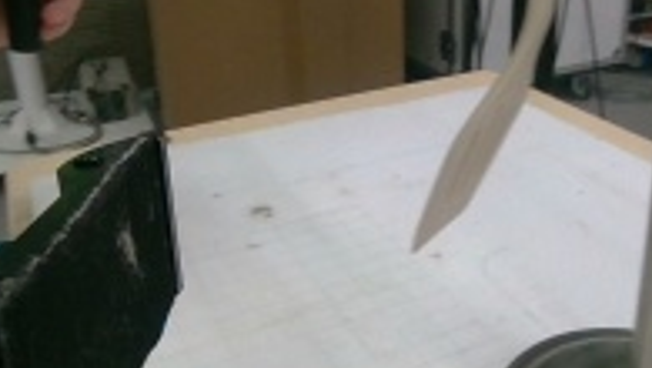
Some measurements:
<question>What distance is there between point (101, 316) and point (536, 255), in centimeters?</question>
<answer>Approximately 46.4 centimeters</answer>
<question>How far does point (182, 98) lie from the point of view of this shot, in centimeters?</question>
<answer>Approximately 219.2 centimeters</answer>
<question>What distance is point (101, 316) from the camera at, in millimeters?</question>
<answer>Approximately 80 millimeters</answer>
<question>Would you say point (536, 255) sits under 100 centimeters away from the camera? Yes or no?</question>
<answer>Yes</answer>
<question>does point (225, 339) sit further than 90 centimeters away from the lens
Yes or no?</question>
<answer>No</answer>
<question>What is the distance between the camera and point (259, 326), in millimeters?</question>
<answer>Approximately 461 millimeters</answer>
